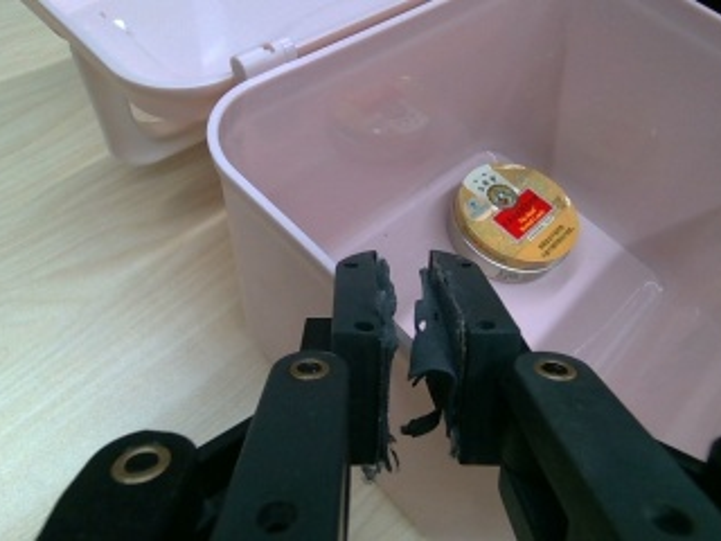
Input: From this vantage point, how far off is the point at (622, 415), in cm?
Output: Looks like 6.2 cm.
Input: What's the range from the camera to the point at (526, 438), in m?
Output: Around 0.071 m.
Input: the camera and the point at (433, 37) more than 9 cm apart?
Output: Yes
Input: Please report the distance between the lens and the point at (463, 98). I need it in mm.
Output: Roughly 249 mm from the viewpoint.
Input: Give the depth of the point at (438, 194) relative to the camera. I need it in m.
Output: About 0.298 m.
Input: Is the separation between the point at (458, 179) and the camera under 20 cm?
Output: No
